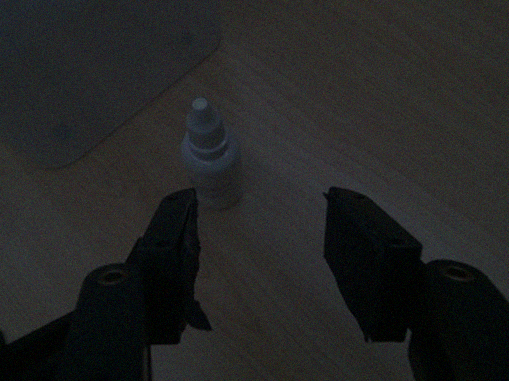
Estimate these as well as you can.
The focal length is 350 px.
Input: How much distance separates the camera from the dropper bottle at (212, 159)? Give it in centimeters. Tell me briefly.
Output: Close to 16.5 centimeters.
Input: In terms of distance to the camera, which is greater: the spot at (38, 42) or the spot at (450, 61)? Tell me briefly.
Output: The spot at (450, 61).
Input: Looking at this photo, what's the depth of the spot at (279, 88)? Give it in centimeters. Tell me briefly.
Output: About 25.0 centimeters.
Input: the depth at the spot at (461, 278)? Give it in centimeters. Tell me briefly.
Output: Estimated at 6.9 centimeters.
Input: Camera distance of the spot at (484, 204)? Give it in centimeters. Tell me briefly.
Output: Maybe 21.5 centimeters.
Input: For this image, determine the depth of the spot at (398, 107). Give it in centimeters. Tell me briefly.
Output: The depth is 24.4 centimeters.
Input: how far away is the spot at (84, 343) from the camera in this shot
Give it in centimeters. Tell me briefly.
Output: It's 5.0 centimeters away.
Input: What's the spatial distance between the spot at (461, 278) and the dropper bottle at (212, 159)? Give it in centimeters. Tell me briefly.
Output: About 11.8 centimeters.
